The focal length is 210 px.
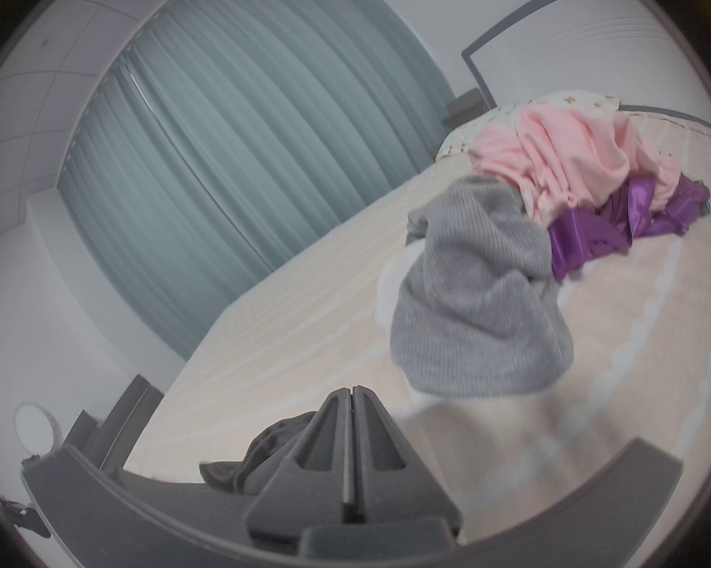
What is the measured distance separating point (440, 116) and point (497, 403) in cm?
160.0

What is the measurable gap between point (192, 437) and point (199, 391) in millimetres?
172

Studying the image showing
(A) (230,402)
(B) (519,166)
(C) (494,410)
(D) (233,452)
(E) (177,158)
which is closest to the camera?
(C) (494,410)

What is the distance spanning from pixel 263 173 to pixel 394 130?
2.815ft

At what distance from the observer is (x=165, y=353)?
159.1cm

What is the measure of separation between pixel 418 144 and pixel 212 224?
4.877 feet

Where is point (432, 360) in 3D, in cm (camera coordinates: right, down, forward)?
(5.5, 5.5, 13.8)

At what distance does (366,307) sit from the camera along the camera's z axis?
287 mm

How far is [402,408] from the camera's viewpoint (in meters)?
0.147

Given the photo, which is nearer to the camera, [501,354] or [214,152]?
[501,354]

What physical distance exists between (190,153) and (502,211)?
1.682 meters

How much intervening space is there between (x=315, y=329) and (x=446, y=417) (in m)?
0.240

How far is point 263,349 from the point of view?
0.379m

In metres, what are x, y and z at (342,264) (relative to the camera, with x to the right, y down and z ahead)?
(-0.032, -0.046, 0.494)

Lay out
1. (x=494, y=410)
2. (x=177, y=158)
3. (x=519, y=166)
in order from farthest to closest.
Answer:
(x=177, y=158), (x=519, y=166), (x=494, y=410)

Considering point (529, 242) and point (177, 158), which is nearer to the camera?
point (529, 242)

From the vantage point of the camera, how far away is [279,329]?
0.407m

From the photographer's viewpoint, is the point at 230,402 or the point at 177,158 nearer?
the point at 230,402

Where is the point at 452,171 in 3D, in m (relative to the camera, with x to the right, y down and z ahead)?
(0.324, -0.370, 0.592)

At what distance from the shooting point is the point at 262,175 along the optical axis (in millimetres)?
1119

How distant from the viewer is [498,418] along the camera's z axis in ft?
0.332

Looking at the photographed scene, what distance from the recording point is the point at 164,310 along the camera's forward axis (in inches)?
58.34

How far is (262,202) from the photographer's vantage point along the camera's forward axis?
119.8 cm
